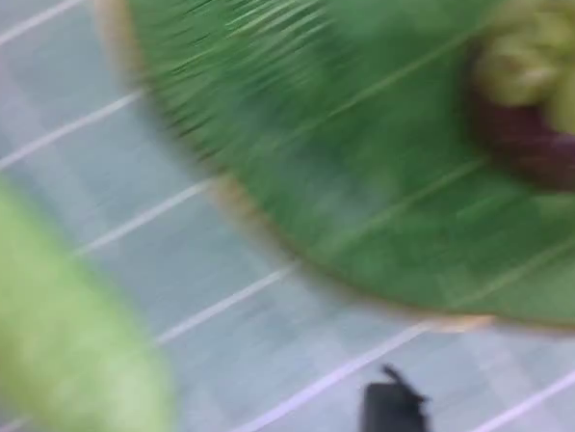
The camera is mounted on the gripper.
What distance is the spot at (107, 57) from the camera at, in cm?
31.6cm
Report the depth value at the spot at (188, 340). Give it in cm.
30.3cm
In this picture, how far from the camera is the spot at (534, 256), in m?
0.305m
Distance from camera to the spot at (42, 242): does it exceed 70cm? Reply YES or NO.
NO
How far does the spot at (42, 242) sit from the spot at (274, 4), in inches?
4.8in
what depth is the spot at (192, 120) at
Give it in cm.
29.8cm
